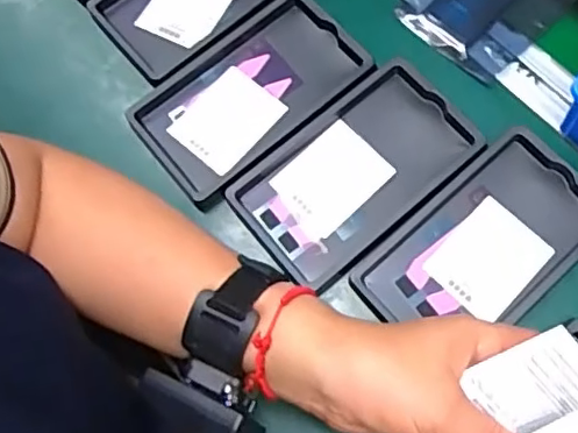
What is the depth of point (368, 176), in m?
0.452
